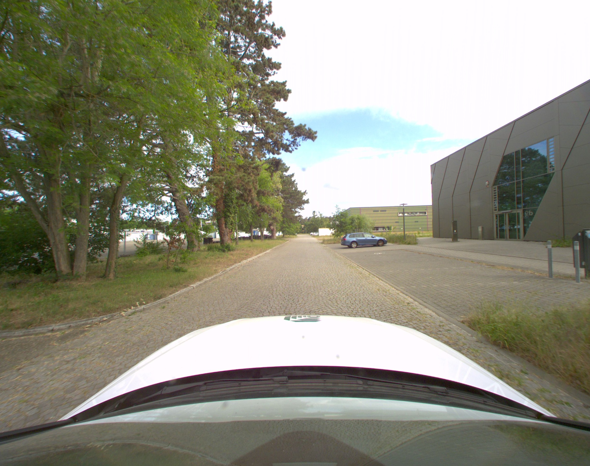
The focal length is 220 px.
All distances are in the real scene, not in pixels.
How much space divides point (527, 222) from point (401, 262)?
62.7 feet

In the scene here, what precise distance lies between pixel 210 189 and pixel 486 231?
24.9m

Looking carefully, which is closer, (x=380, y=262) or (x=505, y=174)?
(x=380, y=262)

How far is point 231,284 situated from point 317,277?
2.86 meters

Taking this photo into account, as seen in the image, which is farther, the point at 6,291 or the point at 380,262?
the point at 380,262

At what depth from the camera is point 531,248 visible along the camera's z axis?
12979 mm

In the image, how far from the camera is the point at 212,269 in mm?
9135

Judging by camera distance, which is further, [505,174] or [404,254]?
[505,174]

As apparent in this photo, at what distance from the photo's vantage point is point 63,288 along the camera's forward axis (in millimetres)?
5881

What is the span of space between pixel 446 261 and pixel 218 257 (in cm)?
1164

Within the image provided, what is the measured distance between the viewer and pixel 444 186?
2768 centimetres

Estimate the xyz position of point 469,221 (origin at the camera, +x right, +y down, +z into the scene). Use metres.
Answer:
(18.20, -1.05, 23.59)

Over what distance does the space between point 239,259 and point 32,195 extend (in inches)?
316

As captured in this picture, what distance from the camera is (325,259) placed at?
42.0 feet

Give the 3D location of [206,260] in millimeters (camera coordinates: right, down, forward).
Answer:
(-4704, 1451, 11181)

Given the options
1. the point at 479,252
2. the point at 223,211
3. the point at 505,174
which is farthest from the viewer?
the point at 505,174

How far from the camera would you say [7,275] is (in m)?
6.53

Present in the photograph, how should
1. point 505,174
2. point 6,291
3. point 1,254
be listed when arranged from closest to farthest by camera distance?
1. point 6,291
2. point 1,254
3. point 505,174

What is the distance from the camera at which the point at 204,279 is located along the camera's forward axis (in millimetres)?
7697

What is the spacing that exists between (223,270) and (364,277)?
581 cm

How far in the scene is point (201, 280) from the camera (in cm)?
757

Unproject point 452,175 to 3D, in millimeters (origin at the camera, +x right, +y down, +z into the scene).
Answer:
(18128, -6519, 26061)

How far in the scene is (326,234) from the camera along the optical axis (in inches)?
2762
